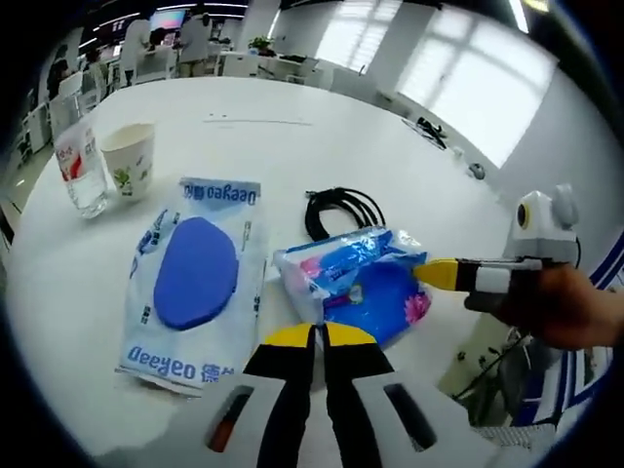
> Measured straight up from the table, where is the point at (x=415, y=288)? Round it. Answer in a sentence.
Its height is 0.05 meters.
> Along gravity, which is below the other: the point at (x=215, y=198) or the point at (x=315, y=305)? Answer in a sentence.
It's the point at (x=215, y=198).
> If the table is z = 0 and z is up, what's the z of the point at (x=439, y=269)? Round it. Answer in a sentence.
It's 0.09 meters up.
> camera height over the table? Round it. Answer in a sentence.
It's 0.18 meters up.
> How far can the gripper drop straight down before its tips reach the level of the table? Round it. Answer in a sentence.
I'd estimate 0.06 meters.
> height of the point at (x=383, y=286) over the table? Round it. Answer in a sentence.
It's 0.05 meters up.
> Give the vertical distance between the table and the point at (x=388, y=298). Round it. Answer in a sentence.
Its height is 0.05 meters.
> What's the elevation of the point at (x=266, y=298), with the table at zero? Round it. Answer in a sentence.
It's 0.00 meters up.
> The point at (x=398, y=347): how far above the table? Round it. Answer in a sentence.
Its height is 0.00 meters.
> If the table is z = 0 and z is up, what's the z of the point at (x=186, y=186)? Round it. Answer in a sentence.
Its height is 0.02 meters.
